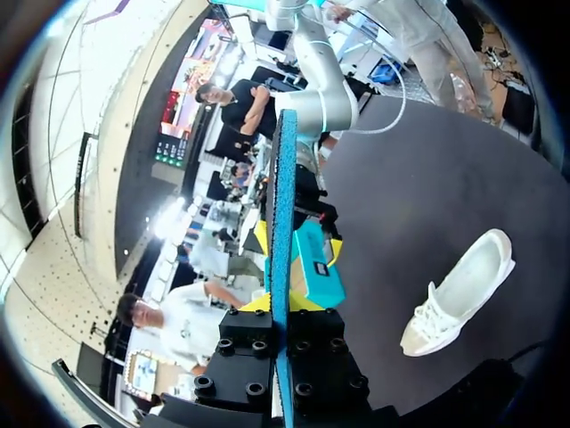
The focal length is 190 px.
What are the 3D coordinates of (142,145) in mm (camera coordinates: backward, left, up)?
(-4406, 4480, 2293)

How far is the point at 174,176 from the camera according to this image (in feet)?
19.40

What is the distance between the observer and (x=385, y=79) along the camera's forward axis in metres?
1.46

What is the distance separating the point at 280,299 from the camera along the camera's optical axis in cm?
7.6

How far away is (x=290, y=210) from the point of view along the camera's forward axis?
7.0 centimetres

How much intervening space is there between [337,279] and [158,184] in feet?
23.42

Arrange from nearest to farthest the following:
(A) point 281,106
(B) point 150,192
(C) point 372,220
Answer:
(A) point 281,106 → (C) point 372,220 → (B) point 150,192

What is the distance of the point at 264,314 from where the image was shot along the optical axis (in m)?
0.08

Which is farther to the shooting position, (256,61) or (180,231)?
(180,231)

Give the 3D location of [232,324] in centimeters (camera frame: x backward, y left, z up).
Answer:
(-7.3, 2.3, -4.7)

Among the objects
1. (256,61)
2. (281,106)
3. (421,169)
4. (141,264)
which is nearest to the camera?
(281,106)

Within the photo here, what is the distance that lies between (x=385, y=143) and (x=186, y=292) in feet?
4.20

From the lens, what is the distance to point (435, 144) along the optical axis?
14.12 inches

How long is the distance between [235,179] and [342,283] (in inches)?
147.07

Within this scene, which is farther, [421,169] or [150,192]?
[150,192]

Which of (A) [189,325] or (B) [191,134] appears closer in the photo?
(A) [189,325]

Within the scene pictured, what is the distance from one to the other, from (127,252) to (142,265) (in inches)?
29.95

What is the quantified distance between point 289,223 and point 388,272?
461 mm

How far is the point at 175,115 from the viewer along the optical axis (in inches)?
190.44

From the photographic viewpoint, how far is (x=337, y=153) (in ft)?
2.81

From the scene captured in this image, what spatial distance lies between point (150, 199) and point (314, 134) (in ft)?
23.81

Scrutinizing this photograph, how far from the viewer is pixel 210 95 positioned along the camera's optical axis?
121.2 centimetres

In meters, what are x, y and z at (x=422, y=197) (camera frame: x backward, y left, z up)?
(-0.381, -0.352, 0.052)
